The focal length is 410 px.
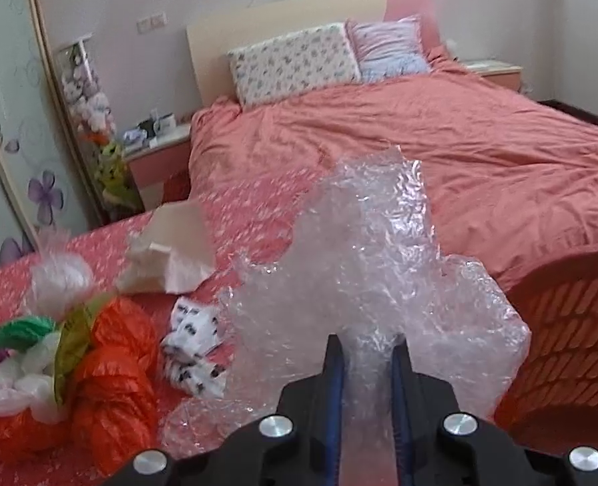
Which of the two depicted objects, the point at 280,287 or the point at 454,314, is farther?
the point at 280,287

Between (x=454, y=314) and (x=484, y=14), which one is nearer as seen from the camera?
(x=454, y=314)

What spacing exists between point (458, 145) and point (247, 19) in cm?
154.9

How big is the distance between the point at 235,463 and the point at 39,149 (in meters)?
2.364

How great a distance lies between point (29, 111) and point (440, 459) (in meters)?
2.396

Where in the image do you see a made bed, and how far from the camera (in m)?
(470,159), 1.098 m

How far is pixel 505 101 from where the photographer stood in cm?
152.7

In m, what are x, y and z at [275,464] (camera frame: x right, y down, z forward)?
(-0.006, 0.041, 0.069)

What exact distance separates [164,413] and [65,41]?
2583 mm

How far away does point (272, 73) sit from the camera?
2.079 metres

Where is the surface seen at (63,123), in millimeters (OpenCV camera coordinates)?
(-1489, -728, 2176)

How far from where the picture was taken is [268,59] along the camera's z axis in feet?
6.809

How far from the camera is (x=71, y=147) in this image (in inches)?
88.79

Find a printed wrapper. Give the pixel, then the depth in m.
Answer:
(196,340), 0.305 m

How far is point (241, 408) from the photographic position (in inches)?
5.15

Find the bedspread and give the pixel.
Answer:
(36,480)

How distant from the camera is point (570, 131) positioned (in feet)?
3.733

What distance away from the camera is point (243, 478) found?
6.3 centimetres

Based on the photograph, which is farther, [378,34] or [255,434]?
[378,34]

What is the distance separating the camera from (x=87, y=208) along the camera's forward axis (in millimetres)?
2392
